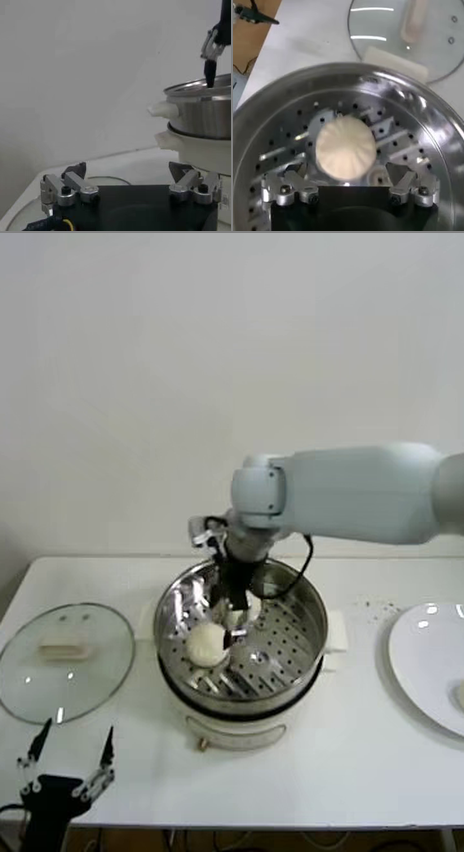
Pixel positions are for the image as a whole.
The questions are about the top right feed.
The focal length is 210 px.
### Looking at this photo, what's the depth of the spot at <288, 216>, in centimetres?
13.3 centimetres

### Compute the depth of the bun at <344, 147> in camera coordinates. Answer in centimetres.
23.7 centimetres

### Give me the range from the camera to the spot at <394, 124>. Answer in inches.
11.3 inches

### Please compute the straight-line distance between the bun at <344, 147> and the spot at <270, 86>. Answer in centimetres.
10.5 centimetres

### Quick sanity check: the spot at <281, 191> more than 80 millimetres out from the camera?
Yes

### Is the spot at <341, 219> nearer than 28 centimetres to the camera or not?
Yes

